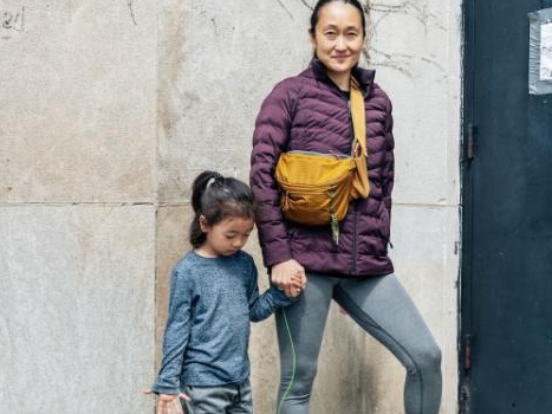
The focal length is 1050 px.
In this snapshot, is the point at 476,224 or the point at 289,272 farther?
the point at 476,224

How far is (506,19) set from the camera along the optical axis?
4.65 meters

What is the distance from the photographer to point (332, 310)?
202 inches

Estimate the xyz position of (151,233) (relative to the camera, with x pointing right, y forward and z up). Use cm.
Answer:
(-52, 450, -11)

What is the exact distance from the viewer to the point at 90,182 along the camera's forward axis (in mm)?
4334

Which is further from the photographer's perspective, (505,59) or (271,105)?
(505,59)

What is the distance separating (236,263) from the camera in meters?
3.93

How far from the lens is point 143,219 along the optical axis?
4.48 m

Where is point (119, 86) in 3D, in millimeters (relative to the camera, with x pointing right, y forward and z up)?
(-641, 4417, 496)

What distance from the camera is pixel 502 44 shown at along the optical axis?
466cm

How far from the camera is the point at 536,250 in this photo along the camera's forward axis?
4520 millimetres

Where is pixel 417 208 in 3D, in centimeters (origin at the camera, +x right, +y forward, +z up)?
(66, 488, -1)

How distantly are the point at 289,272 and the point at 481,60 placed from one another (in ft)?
5.28

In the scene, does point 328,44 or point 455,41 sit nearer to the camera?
point 328,44

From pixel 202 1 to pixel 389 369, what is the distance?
6.36ft

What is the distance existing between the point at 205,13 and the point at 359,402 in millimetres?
2031

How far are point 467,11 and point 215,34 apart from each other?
1167 mm

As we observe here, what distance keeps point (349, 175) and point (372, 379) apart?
1.61 m

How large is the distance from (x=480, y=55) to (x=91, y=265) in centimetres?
197

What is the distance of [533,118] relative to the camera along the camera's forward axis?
14.8 feet

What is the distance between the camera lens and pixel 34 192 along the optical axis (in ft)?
13.7
